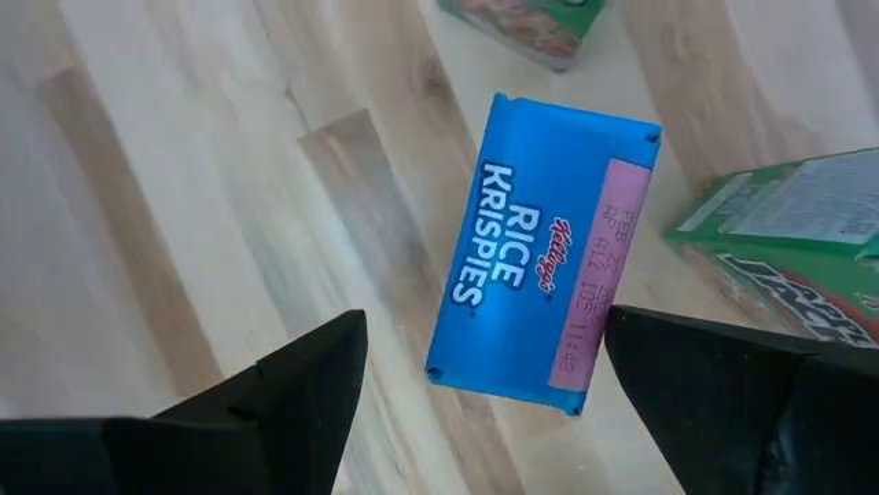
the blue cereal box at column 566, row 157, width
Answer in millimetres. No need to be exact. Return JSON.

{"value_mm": 38}

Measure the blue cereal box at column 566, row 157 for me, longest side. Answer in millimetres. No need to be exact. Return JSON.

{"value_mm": 69}

